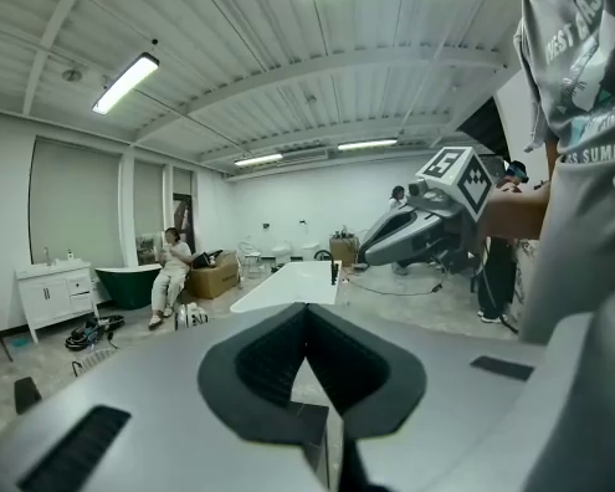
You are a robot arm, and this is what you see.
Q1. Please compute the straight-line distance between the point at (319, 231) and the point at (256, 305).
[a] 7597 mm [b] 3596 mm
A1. b

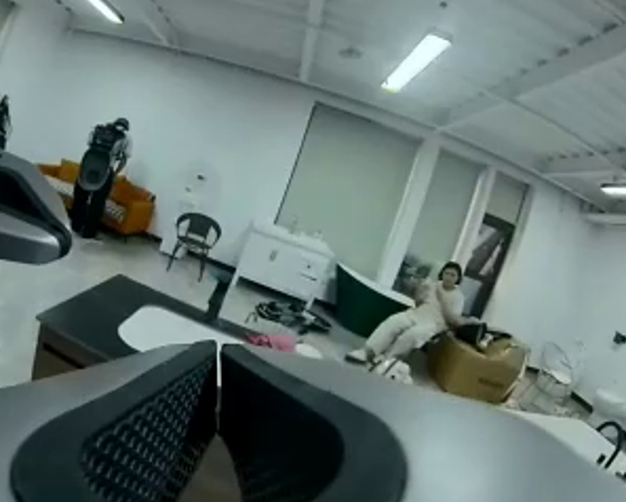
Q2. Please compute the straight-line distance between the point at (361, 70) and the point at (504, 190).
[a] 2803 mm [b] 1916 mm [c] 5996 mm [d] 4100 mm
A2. a

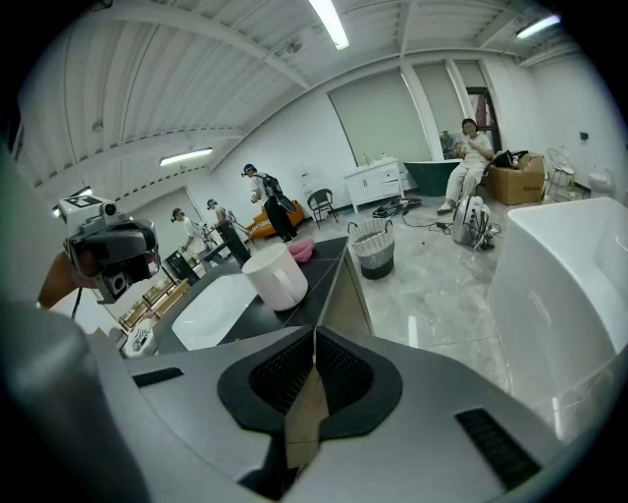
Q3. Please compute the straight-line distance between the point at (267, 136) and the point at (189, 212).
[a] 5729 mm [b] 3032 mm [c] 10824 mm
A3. b

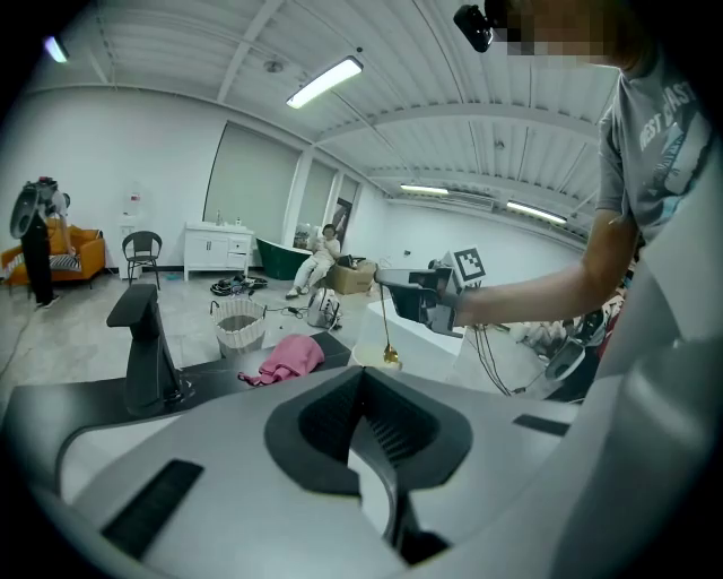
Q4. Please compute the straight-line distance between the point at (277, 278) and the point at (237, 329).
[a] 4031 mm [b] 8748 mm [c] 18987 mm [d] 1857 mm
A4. d

